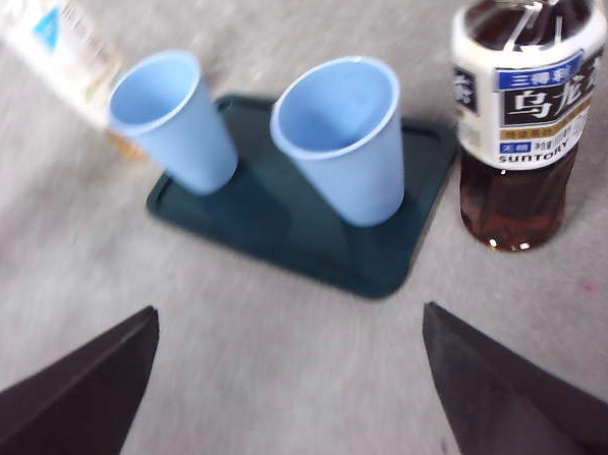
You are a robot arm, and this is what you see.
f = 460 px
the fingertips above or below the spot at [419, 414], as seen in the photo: above
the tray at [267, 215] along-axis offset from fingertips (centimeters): 26.9
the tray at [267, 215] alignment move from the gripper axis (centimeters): left 2.1, down 7.8
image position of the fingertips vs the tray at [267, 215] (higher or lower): lower
